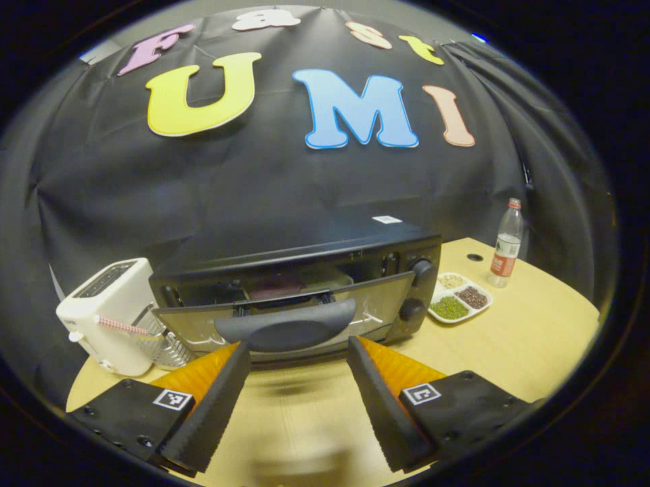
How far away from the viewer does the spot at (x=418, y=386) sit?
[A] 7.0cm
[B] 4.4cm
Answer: [A]
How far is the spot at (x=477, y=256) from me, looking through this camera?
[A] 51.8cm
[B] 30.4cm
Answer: [A]
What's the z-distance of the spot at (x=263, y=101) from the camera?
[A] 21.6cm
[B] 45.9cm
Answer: [B]
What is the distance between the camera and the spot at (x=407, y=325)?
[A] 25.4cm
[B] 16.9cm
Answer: [A]
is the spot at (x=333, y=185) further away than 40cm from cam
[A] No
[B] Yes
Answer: [B]
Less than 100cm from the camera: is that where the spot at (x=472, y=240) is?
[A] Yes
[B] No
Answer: [A]
